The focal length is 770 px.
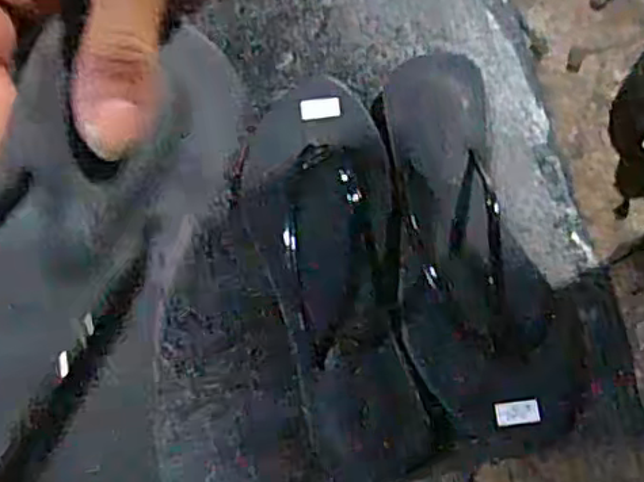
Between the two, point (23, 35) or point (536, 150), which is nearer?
point (23, 35)

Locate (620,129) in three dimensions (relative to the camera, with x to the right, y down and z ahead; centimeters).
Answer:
(19.5, -7.3, 49.7)

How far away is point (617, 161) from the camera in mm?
494

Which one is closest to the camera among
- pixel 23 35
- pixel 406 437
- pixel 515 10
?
pixel 23 35

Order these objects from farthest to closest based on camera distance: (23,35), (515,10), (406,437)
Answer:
(515,10) > (406,437) > (23,35)

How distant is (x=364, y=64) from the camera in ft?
1.674

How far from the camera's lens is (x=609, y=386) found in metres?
0.469

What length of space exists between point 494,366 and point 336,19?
251 millimetres

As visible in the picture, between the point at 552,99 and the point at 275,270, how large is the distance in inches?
8.48

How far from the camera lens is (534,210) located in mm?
495

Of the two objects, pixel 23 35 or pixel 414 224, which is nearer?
pixel 23 35

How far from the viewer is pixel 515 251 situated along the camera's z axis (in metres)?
0.492

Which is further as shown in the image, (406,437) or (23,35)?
(406,437)

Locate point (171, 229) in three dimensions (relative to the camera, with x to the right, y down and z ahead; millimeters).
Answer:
(-93, -7, 479)

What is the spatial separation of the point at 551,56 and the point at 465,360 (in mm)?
212

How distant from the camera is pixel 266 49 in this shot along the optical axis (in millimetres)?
509

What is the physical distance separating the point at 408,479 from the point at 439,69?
263 mm

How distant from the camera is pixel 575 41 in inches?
20.17

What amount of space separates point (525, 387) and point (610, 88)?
20.4 cm

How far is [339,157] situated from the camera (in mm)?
497

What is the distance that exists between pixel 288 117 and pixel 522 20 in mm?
175

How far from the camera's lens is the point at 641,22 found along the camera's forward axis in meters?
0.507

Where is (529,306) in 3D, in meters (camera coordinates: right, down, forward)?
(0.130, 0.041, 0.484)
